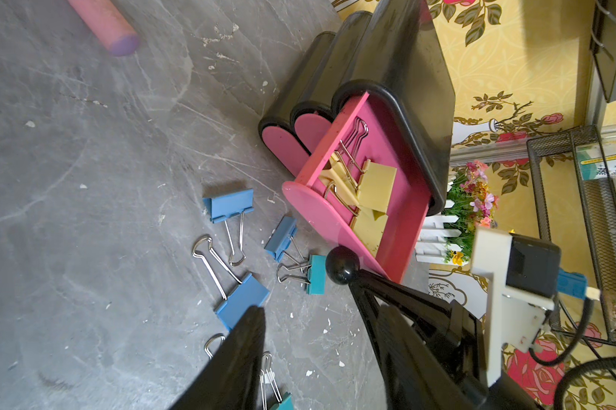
the black knob near (342, 260) width, estimated: 2.8 cm
the black knob near (342, 260) depth: 21.8 cm
